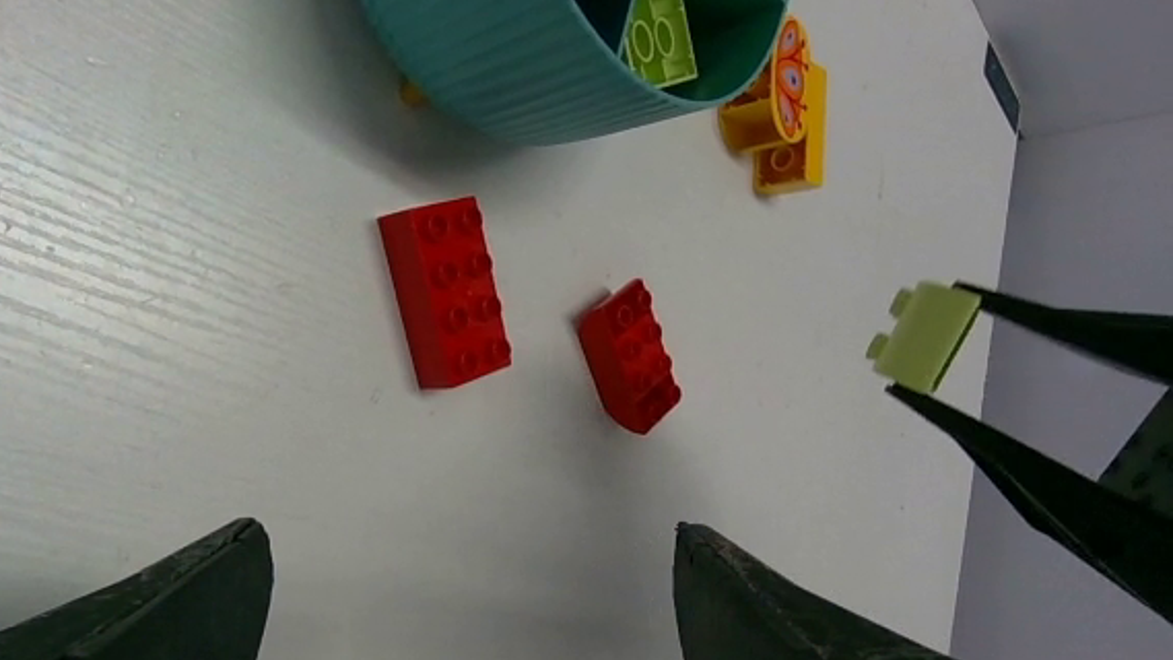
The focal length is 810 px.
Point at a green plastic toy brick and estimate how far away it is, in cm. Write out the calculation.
Location: (914, 357)
Edges: (896, 383), (946, 288)
Size in the image = √((946 - 896)² + (383 - 288)²) = 107 px
True size ≈ 3.3 cm
Depth = focal length · true size / size in the image = 810 · 3.3 / 107 = 25.0 cm
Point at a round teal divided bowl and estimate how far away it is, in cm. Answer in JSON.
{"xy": [479, 23], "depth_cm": 23.1}
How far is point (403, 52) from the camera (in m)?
0.260
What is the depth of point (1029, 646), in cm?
71.7
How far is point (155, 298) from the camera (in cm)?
23.4
